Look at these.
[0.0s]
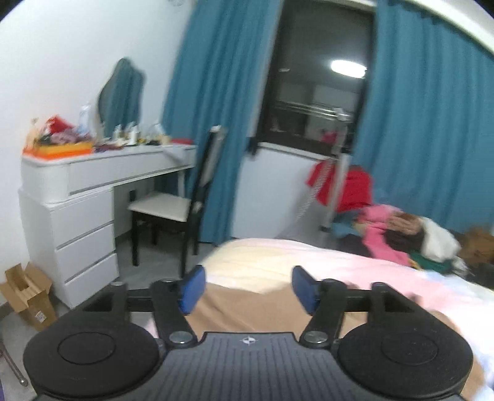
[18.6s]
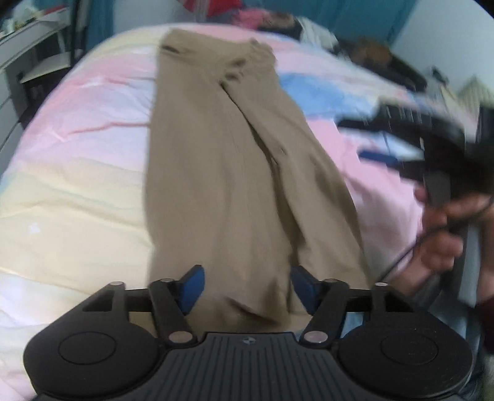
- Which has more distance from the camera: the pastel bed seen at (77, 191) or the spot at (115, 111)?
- the spot at (115, 111)
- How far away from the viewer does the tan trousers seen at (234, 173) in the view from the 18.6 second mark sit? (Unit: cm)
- Roughly 25.0 cm.
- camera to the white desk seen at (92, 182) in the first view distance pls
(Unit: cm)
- It's about 78.2 cm away.
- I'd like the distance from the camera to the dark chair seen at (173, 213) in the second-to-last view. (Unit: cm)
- That's 128.2 cm.
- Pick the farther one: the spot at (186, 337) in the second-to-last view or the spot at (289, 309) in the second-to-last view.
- My answer is the spot at (289, 309) in the second-to-last view.
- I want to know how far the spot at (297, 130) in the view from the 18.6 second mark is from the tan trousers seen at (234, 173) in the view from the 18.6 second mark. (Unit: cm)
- Approximately 14.1 cm.
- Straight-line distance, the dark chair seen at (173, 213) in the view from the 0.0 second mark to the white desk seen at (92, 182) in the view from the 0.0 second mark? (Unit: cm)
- It's about 55.3 cm.
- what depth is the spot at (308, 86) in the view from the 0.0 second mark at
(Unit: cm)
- Depth: 157.3 cm.
